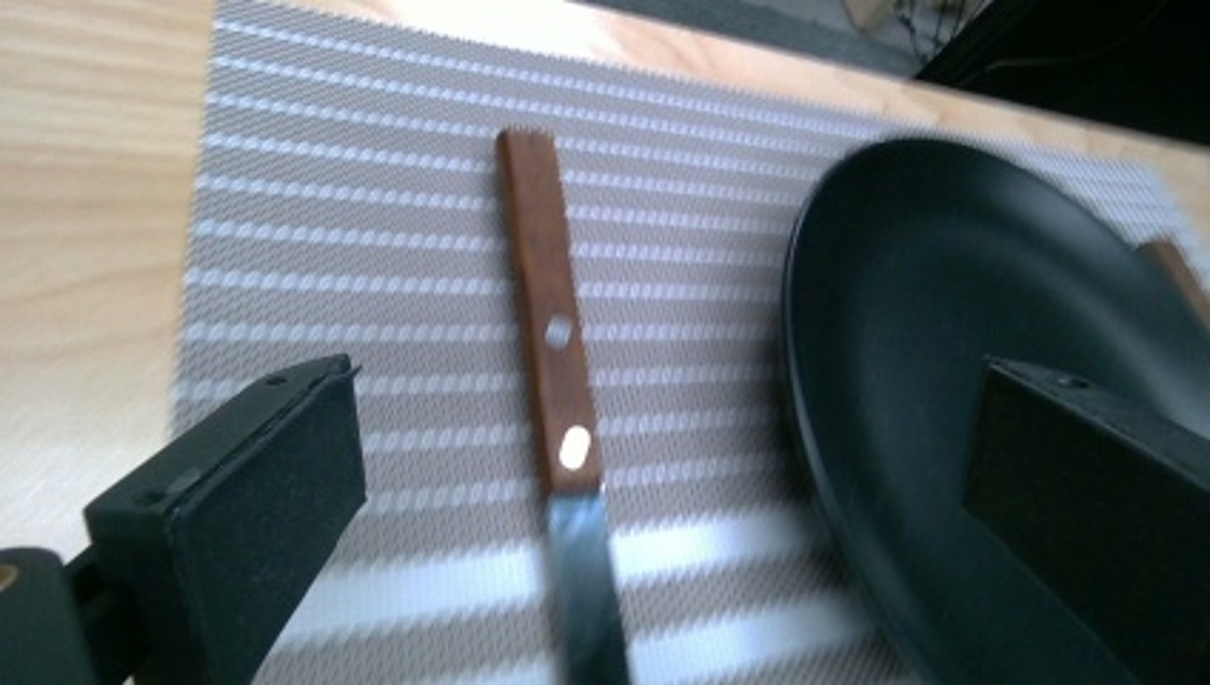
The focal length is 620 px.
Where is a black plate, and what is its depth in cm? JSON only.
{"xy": [914, 329], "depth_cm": 20.0}
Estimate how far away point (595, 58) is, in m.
0.213
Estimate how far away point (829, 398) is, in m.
0.166
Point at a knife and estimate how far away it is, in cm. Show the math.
Position in the image: (560, 429)
Edges: (533, 410), (593, 403)
Apparent span = √((593 − 533)² + (410 − 403)²) = 60 px
Real span ≈ 1.4 cm
Distance from the camera = focal length × real span ÷ apparent span = 620 × 1.4 ÷ 60 = 14.5 cm
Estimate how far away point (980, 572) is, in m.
0.170
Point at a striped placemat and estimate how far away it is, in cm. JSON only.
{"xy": [355, 269], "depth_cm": 14.8}
